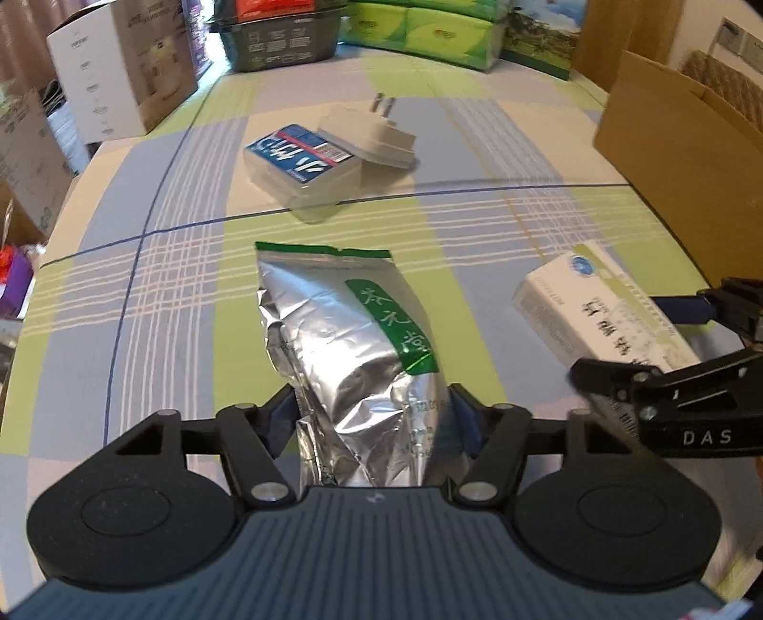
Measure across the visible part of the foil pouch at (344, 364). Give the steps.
Physical size ≈ 5.9 cm
Endpoints: (287, 379), (431, 343)
Size in the image = √((431 − 287)² + (379 − 343)²) = 148 px
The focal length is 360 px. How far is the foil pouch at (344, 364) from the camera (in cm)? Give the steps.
Distance = focal length × physical size ÷ size in the image = 360 × 5.9 ÷ 148 = 14.4 cm
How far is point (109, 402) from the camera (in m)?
0.163
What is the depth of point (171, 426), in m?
0.079
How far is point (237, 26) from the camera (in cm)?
34.3
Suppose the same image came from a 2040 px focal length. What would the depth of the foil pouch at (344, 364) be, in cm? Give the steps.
Distance = focal length × physical size ÷ size in the image = 2040 × 5.9 ÷ 148 = 81.3 cm
